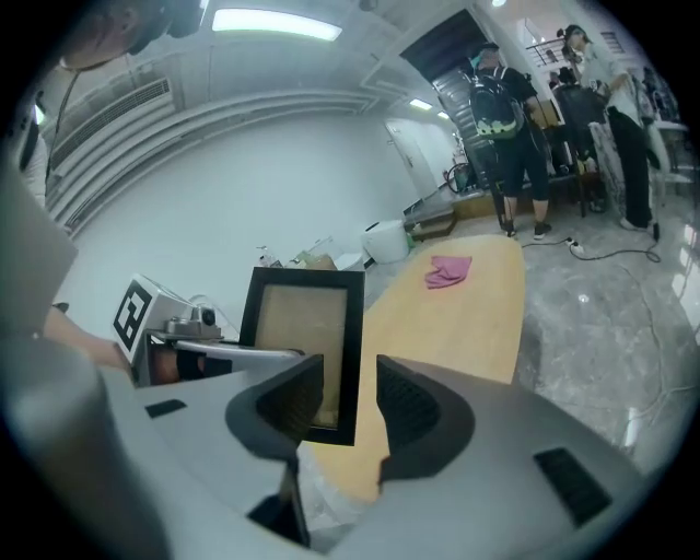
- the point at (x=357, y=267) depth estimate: 154.3 cm
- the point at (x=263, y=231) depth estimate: 161.1 cm
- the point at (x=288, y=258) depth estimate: 176.0 cm
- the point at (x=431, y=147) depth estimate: 382.3 cm
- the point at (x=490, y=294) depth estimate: 37.3 cm
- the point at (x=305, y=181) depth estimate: 185.7 cm
